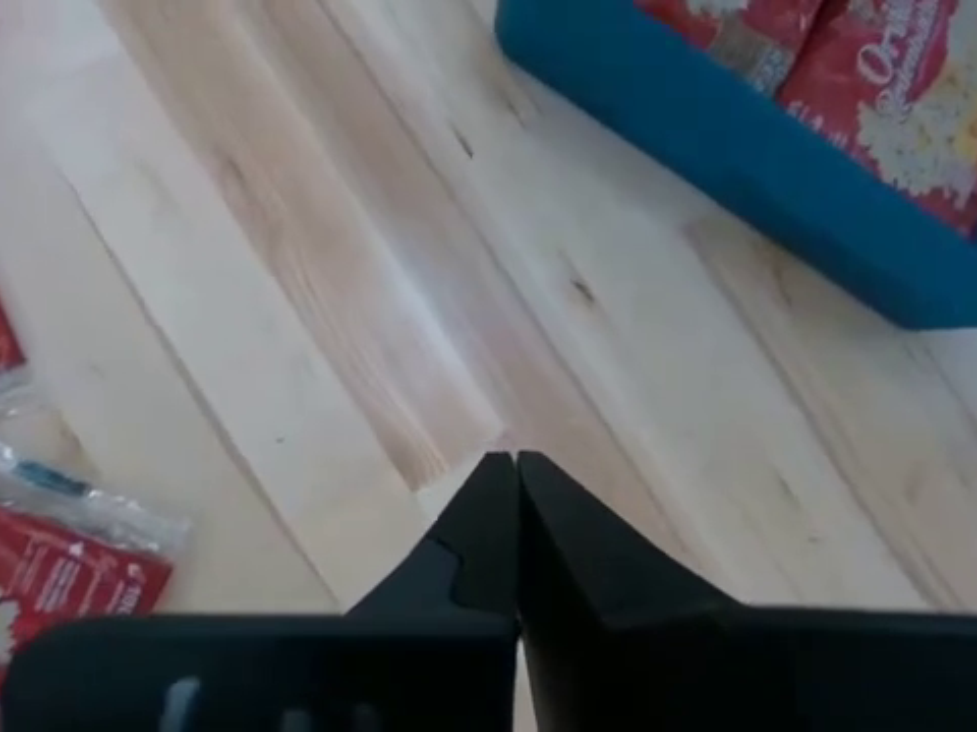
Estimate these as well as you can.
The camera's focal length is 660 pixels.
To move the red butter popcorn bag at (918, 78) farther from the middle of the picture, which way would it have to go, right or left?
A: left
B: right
B
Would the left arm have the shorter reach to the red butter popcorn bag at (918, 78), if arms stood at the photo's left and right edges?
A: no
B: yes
A
